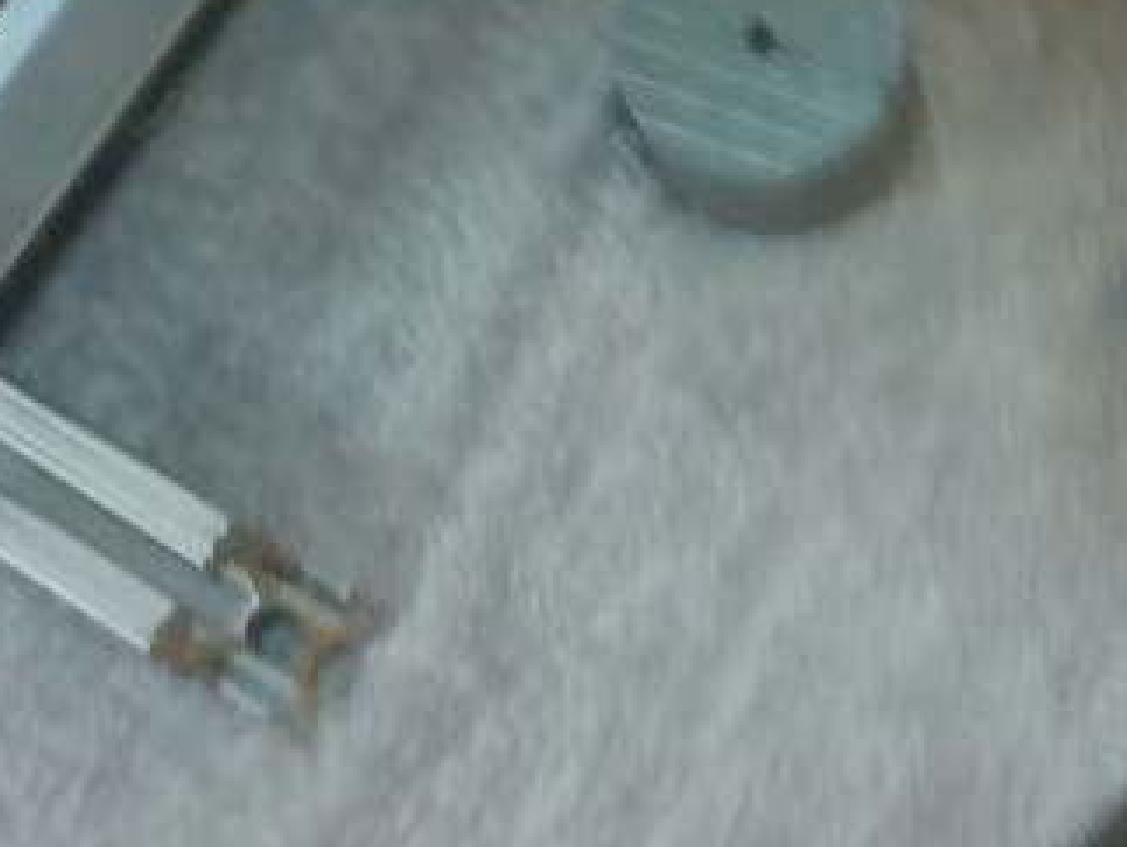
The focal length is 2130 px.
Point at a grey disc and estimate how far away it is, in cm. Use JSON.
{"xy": [764, 68], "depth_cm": 34.9}
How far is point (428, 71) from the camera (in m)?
0.38
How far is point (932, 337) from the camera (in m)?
0.36
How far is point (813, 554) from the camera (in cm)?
35.7
